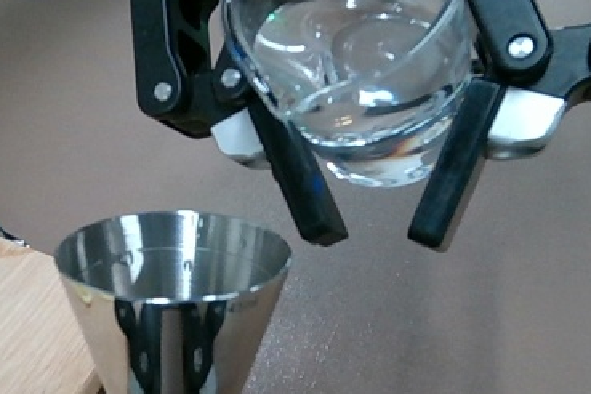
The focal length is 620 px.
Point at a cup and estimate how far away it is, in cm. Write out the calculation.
Location: (348, 21)
Opposite edges: (226, 34), (470, 25)
Apparent span = sqrt((470 - 226)**2 + (34 - 25)**2) = 244 px
True span ~ 5.8 cm
Distance = focal length * true span / apparent span = 620 * 5.8 / 244 = 14.7 cm
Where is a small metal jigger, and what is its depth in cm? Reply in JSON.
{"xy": [173, 337], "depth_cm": 10.9}
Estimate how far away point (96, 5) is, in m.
0.523
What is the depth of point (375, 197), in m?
0.372
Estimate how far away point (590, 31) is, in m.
0.145
